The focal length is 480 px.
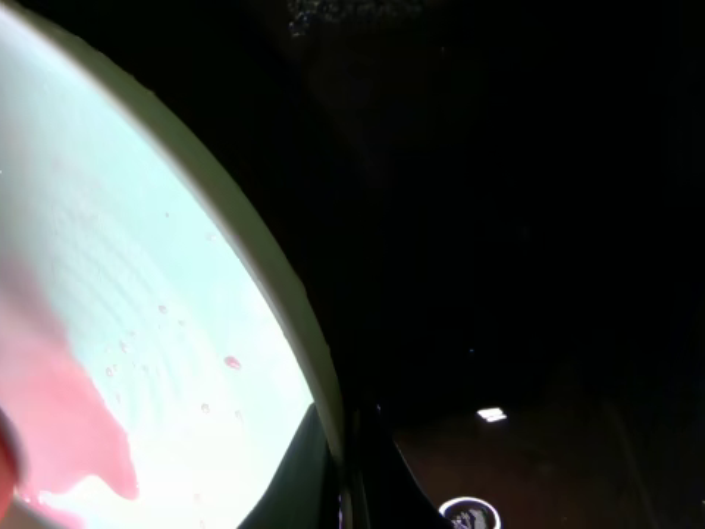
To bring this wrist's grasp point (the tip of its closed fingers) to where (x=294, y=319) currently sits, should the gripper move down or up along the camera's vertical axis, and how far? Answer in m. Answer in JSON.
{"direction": "up", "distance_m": 0.024}

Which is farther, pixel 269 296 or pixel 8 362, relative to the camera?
pixel 8 362

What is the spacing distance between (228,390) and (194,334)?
16mm

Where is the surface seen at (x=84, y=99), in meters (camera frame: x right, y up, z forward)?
(-0.052, 0.032, 0.089)

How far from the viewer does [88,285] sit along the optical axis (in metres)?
0.112

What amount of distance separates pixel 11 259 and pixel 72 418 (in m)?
0.050

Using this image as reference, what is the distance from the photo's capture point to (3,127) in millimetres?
99

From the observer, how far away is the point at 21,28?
3.39 inches

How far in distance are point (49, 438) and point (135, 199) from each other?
0.093m

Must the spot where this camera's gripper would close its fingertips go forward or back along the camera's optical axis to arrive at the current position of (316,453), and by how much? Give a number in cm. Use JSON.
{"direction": "back", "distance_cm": 2.4}

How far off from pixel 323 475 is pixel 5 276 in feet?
0.347

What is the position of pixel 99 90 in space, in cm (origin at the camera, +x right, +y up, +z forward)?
(-4.8, 3.3, 8.7)

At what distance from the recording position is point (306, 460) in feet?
0.226

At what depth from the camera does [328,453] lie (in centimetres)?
7.2

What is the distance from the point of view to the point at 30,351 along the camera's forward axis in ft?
0.422

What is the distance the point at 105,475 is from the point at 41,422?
0.99 inches

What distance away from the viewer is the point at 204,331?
0.352 feet

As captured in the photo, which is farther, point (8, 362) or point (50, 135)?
point (8, 362)

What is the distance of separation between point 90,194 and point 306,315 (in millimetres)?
55

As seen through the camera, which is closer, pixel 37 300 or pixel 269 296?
pixel 269 296

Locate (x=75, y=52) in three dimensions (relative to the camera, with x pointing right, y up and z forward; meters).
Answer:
(-0.052, 0.040, 0.087)

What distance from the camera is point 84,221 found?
10.5 cm

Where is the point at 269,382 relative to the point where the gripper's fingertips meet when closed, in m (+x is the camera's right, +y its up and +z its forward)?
(-0.014, 0.008, 0.011)

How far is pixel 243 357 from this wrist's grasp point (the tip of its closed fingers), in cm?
2.6

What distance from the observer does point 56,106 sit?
0.303ft
